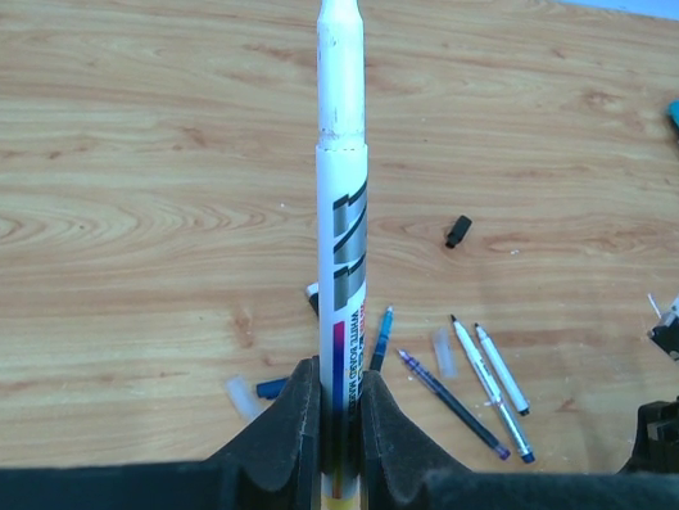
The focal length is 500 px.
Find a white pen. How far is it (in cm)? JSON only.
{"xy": [524, 448], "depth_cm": 40.2}
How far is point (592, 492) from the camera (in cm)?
3.4
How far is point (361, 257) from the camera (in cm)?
10.3
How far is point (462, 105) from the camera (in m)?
0.527
